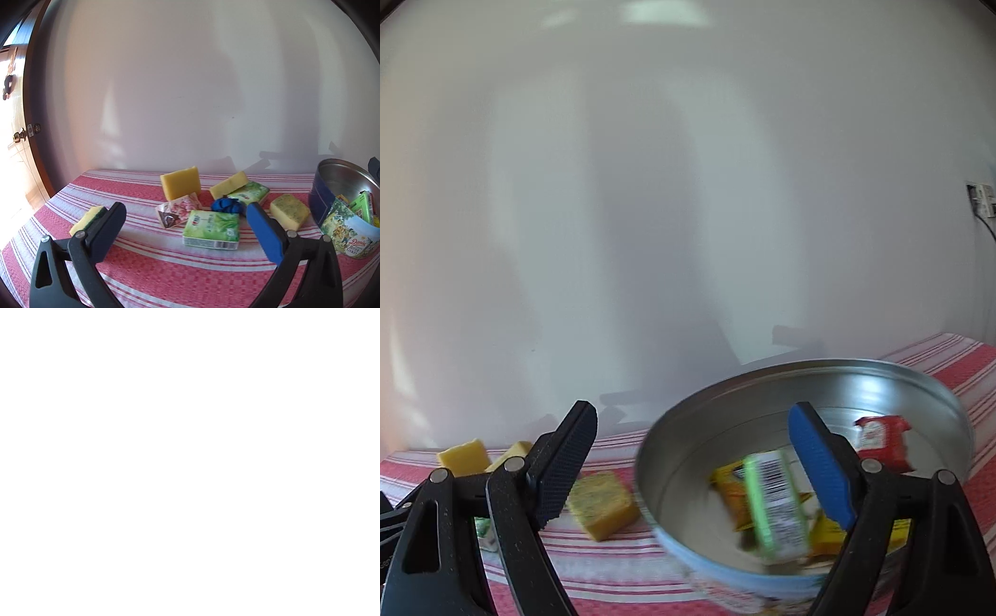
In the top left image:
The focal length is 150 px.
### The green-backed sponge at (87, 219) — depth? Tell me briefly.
Close to 15.4 centimeters.

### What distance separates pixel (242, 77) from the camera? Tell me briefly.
26.5 centimeters from the camera.

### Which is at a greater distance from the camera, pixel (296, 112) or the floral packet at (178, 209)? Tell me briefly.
I think pixel (296, 112).

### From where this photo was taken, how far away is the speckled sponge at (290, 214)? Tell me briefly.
Looks like 17.2 centimeters.

